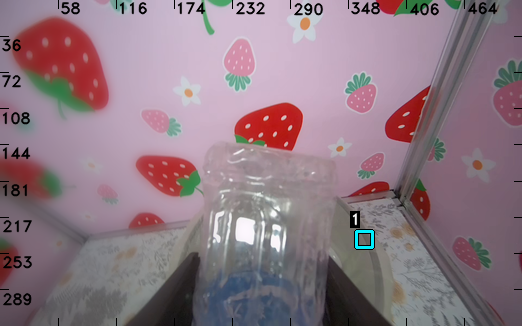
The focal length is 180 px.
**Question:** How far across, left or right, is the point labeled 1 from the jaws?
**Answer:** right: 138 mm

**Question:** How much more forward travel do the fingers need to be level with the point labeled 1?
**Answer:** 102 mm

